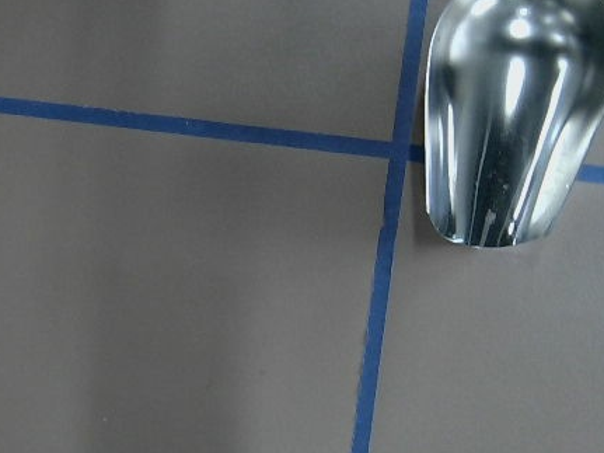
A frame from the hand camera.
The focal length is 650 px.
Input: How far does the camera sit from point <566, 79>? Use inches. Roughly is fine.
Output: 14
Input: Please tell me the depth of point <212, 439> as seen from the camera. Use inches. Roughly is fine.
Output: 15
Input: What depth would a depth sensor at the camera report for point <80, 3>? Use inches. Roughly is fine.
Output: 15
Input: Compute the depth of point <226, 255> in camera coordinates. Use inches. Roughly is fine.
Output: 15
Input: distance camera point <318, 299>
Use inches. Roughly is fine.
Output: 15
Input: Estimate the distance that separates point <212, 439> and point <505, 215>. Use inches. Roughly is fine.
Output: 8
Input: How much distance separates the camera from point <505, 215>? Use inches. Roughly is fine.
Output: 14
